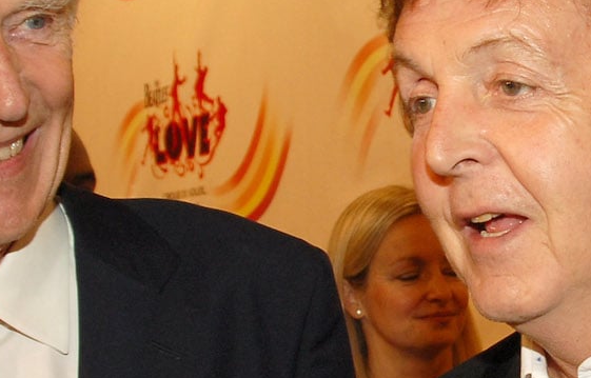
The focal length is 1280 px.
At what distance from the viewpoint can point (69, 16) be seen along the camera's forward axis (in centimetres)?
179

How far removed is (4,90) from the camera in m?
1.62

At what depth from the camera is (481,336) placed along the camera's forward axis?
340 cm

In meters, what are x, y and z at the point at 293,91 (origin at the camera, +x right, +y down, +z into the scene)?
(-0.01, -0.29, 3.82)

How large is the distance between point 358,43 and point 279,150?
52cm

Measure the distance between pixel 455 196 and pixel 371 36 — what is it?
200 cm

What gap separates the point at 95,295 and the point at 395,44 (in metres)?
0.55

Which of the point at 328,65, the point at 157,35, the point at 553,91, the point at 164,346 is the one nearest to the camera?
the point at 553,91

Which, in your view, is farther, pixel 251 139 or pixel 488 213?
pixel 251 139

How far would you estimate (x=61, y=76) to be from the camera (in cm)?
174

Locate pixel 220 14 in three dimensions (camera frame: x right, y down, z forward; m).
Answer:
(-0.24, -0.57, 4.18)

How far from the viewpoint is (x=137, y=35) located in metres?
4.63

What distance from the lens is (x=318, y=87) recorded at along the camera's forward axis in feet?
12.1

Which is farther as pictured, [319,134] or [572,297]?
[319,134]

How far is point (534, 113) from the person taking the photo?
4.82ft

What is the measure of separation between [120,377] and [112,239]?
0.23m

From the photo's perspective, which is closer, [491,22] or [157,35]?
[491,22]

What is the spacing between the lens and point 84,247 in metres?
1.84

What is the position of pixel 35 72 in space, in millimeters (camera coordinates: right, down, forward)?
(-349, -157, 1693)

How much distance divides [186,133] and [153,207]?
2.47 metres

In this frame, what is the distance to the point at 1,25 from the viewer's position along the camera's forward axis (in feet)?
5.49

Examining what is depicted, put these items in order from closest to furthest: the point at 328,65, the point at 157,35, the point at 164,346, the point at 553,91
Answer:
the point at 553,91 < the point at 164,346 < the point at 328,65 < the point at 157,35

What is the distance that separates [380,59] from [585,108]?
1970 millimetres
